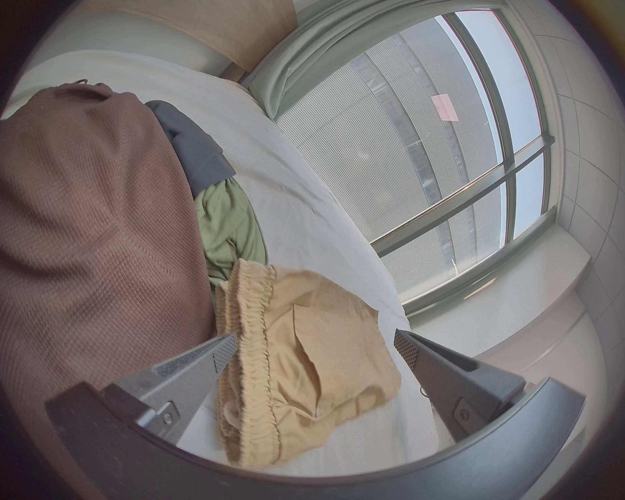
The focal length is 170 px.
### What's the distance to the spot at pixel (x=419, y=274) from the camera position?
Maybe 5.4 feet.

### the spot at pixel (x=420, y=326) vs the spot at pixel (x=291, y=138), which is further away
Looks like the spot at pixel (x=420, y=326).

### Depth to the spot at pixel (x=374, y=213), please.
Close to 4.3 feet.

### quick q: the spot at pixel (x=392, y=305) under 1 foot from the cam?
No

### what depth is the spot at pixel (x=290, y=260) at
It's 0.9 feet away.

### I'd like the distance from the camera to the spot at pixel (x=464, y=252).
It's 4.8 feet away.

### What is the distance between the spot at pixel (x=420, y=326) and the spot at pixel (x=291, y=138), measured point to point?
I'd say 7.7 feet.

